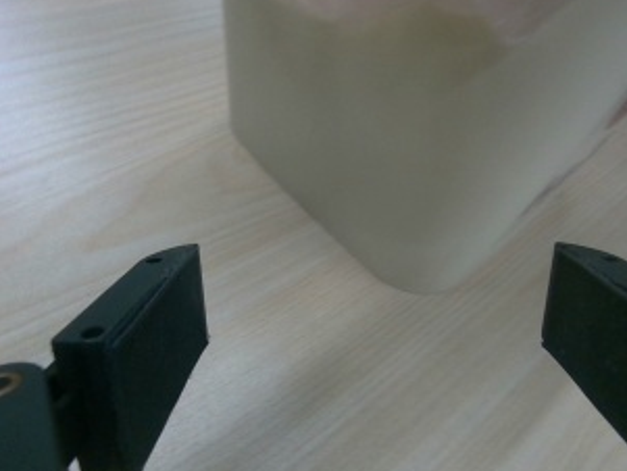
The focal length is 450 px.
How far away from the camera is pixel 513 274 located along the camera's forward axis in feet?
0.632

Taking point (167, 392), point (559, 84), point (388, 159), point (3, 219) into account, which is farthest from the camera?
point (3, 219)

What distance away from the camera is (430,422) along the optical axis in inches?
5.85

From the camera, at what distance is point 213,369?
149mm

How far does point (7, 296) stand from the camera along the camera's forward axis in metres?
0.155

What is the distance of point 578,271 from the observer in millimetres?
81

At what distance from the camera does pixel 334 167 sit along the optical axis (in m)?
0.170

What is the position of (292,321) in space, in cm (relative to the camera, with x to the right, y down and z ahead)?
(-0.7, 3.1, 16.4)

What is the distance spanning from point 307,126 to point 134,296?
0.362 feet

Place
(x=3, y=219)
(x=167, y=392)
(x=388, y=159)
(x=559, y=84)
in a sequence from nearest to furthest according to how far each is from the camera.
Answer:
(x=167, y=392), (x=559, y=84), (x=388, y=159), (x=3, y=219)

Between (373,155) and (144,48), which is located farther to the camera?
(144,48)

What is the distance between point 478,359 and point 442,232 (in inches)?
2.05

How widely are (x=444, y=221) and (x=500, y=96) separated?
0.049 metres

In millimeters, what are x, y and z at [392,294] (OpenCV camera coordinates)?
(32, 23, 177)

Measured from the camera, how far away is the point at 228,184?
0.653 ft

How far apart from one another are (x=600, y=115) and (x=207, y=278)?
137 mm

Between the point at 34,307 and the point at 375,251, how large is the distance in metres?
0.121

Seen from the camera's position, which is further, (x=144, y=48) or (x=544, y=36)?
(x=144, y=48)

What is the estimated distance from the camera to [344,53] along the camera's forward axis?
0.137 m

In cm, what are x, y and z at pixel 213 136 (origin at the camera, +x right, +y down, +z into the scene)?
(-4.7, -4.7, 21.6)

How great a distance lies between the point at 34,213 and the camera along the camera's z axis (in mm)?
176

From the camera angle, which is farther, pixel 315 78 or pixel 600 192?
pixel 600 192

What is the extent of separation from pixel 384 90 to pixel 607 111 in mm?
62
